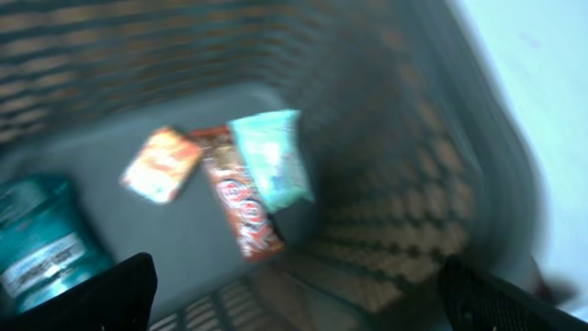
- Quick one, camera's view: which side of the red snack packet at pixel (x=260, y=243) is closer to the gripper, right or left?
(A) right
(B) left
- A
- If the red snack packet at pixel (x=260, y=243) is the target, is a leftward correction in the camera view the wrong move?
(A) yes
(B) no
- B
